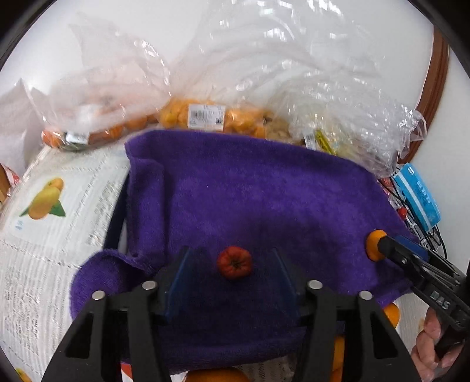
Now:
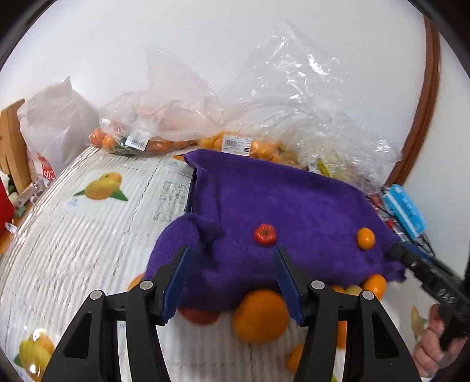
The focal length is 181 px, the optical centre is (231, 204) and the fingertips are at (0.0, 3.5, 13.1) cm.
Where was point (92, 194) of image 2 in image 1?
[34, 212]
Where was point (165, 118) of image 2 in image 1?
[103, 99]
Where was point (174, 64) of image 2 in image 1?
[106, 31]
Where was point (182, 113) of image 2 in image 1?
[119, 88]
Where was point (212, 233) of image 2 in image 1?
[145, 267]
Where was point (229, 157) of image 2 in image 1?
[191, 136]
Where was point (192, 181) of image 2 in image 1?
[125, 183]
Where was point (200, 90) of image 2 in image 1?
[138, 53]
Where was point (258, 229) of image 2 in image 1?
[225, 255]
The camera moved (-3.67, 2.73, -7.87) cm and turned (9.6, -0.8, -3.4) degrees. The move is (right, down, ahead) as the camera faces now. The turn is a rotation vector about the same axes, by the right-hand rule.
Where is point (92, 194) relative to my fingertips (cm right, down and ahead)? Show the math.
In image 1: (34, 212)
Lens distortion: too large to triangulate
Depth: about 19.0 cm
Right of the camera: about -18.9 cm
Down from the camera: about -1.3 cm
From the fingertips = (right, down, depth) - fingertips = (-18.9, -1.3, 19.0) - (0.0, 3.5, 13.1) = (-18.9, -4.8, 5.9) cm
Between the fingers? no
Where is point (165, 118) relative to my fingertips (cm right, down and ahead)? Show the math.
In image 1: (103, 99)
Lens distortion: too large to triangulate
Depth: about 24.1 cm
Right of the camera: about -10.2 cm
Down from the camera: about -13.2 cm
From the fingertips = (right, down, depth) - fingertips = (-10.2, -13.2, 24.1) - (0.0, 3.5, 13.1) = (-10.2, -16.7, 11.0) cm
Between the fingers? no
